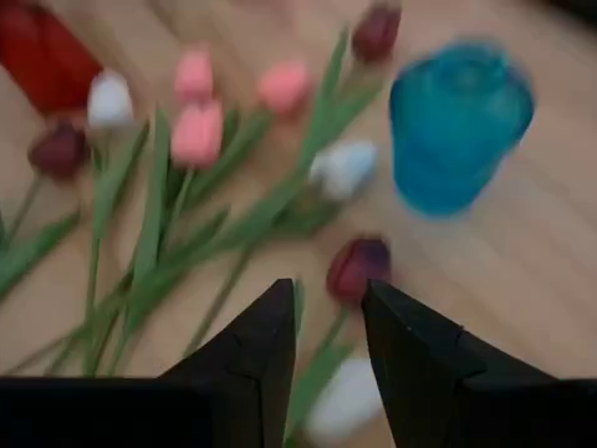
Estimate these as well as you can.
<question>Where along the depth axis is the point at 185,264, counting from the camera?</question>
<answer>approx. 26.0 cm</answer>
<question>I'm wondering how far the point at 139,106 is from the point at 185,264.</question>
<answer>approx. 16.2 cm</answer>
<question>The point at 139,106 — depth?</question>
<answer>approx. 34.1 cm</answer>
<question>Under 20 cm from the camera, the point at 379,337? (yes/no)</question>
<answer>yes</answer>
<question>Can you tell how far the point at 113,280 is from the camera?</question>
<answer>approx. 26.8 cm</answer>
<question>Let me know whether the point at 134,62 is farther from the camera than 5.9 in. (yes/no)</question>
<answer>yes</answer>
